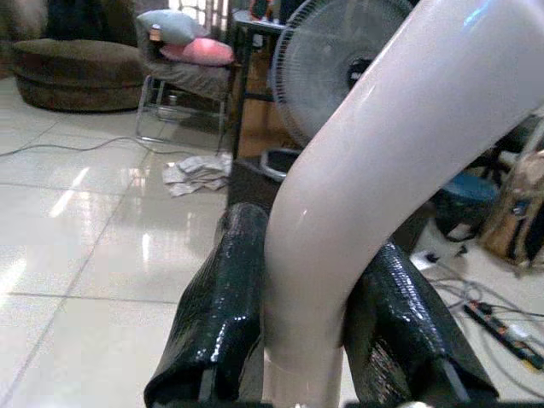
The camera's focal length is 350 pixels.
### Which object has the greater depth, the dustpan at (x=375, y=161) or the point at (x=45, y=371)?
Farther: the point at (x=45, y=371)

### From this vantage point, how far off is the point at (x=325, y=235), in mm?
Roughly 61 millimeters.

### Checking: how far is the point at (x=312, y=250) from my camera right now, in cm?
Estimated at 6.3 centimeters.

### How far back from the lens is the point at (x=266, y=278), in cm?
7.1 centimeters or so.

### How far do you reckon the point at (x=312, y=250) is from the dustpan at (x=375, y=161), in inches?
Looks like 0.8 inches.

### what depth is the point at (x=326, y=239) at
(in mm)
61 millimeters.

